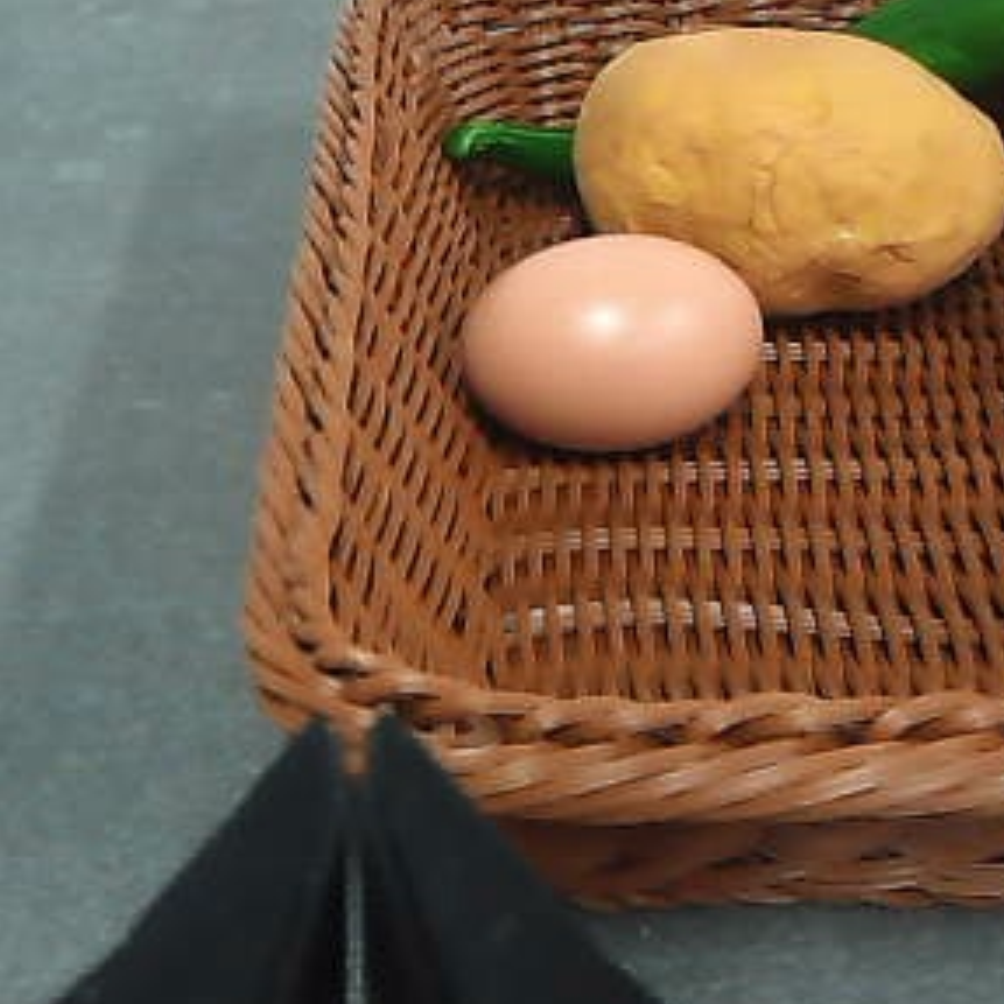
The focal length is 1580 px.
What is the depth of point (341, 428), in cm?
25.2
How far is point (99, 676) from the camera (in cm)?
29.9
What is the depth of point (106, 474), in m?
0.353
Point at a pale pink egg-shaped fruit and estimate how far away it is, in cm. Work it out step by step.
Position in the image: (603, 344)
Edge pixels: (463, 342), (760, 342)
Size in pixels = 760 − 463 = 297 px
Real size ≈ 5.9 cm
Distance from the camera = focal length × real size ÷ size in pixels = 1580 × 5.9 ÷ 297 = 31.4 cm
